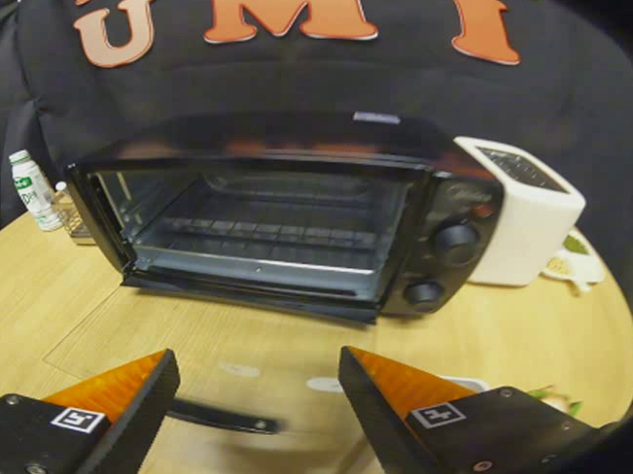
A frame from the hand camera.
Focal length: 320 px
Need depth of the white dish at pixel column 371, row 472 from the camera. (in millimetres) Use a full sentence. From the lens, the white dish at pixel column 371, row 472 is about 177 mm away.
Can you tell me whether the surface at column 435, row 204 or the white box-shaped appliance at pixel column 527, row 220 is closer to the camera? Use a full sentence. Measured from the camera, the closer of the surface at column 435, row 204 and the white box-shaped appliance at pixel column 527, row 220 is the surface at column 435, row 204.
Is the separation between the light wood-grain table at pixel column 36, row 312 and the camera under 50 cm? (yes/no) yes
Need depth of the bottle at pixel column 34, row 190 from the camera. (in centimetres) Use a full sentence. Seen from the camera, the bottle at pixel column 34, row 190 lies at a depth of 43.0 cm.
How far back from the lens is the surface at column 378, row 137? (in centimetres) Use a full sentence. The surface at column 378, row 137 sits 26.0 cm from the camera.
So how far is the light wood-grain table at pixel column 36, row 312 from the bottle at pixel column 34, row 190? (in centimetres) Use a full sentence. In the real scene, the light wood-grain table at pixel column 36, row 312 and the bottle at pixel column 34, row 190 are separated by 31.2 cm, point to point.
